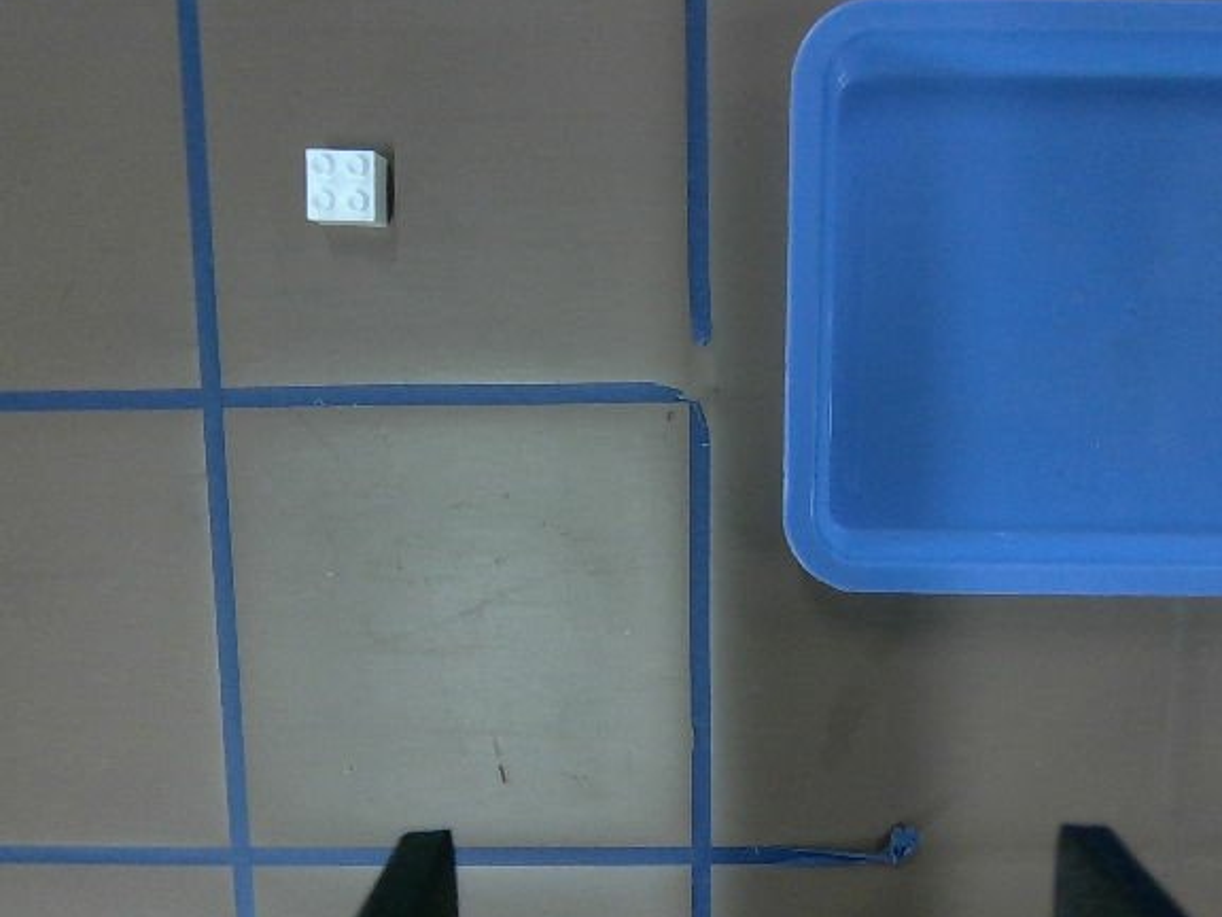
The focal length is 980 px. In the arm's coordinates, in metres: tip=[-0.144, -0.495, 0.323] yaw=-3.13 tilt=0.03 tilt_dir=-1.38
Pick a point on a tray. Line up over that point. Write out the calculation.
Tray: at (1072, 236)
Spot straight below the gripper: (719, 548)
Offset right in the picture ≈ 0.171 m
Offset up in the picture ≈ 0.147 m
Picture right, in the arm's axes = (cos(yaw), sin(yaw)) = (cos(-3.13), sin(-3.13)) = (-1.000, -0.012)
Picture up, in the arm's axes = (-sin(yaw), cos(yaw)) = (0.012, -1.000)
Move = offset right * picture right + offset up * picture up = 0.171 * (-1.000, -0.012) + 0.147 * (0.012, -1.000) = (-0.169, -0.149) m
Target = tip + move = (-0.144, -0.495) + (-0.169, -0.149) = (-0.313, -0.644) m
Distance to move = sqrt((-0.169)^2 + (-0.149)^2) = 0.225 m
Lined up to begin with (within 0.02 m)? 0.225 >= 0.02, so no
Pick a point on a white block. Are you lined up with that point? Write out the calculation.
White block: at (346, 179)
Spot straight below the gripper: (719, 548)
Offset right in the picture ≈ -0.169 m
Offset up in the picture ≈ 0.179 m
Picture right, in the arm's axes = (cos(yaw), sin(yaw)) = (cos(-3.13), sin(-3.13)) = (-1.000, -0.012)
Picture up, in the arm's axes = (-sin(yaw), cos(yaw)) = (0.012, -1.000)
Move = offset right * picture right + offset up * picture up = -0.169 * (-1.000, -0.012) + 0.179 * (0.012, -1.000) = (0.171, -0.177) m
Target = tip + move = (-0.144, -0.495) + (0.171, -0.177) = (0.027, -0.672) m
Distance to move = sqrt(0.171^2 + (-0.177)^2) = 0.246 m
Lined up (within 0.02 m)? 0.246 >= 0.02, so no
